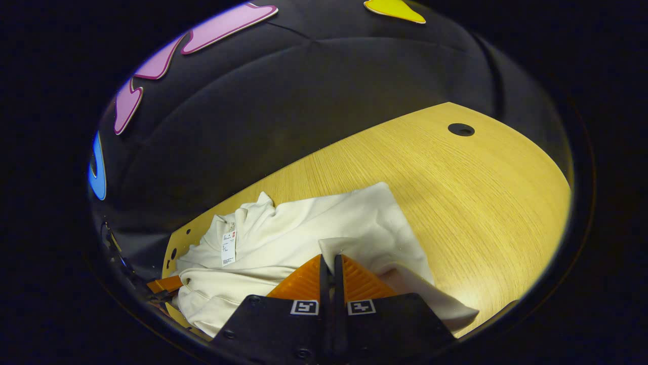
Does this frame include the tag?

yes

